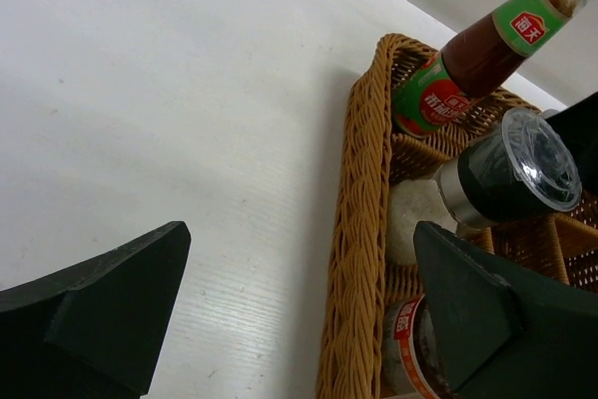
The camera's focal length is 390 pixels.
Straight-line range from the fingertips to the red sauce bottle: 0.212 metres.
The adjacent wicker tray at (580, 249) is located 0.358 metres from the end effector's fingertips.
